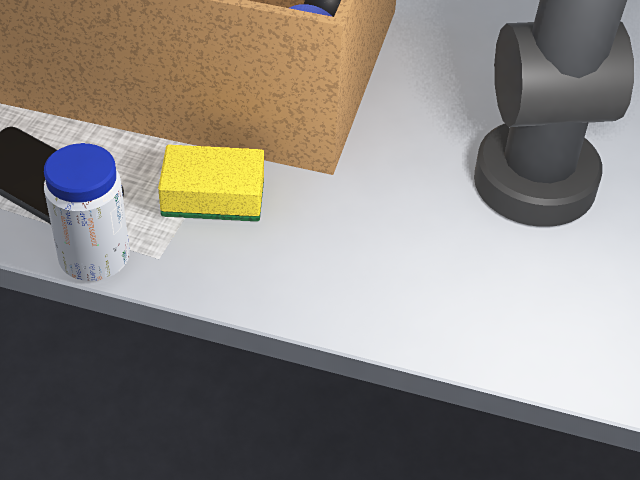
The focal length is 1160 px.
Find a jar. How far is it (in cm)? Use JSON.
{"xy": [86, 211], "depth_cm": 90.5}
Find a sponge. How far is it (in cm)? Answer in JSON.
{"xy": [211, 183], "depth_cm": 100.4}
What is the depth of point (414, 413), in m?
1.882
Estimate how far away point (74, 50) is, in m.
1.042
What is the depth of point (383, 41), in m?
1.202
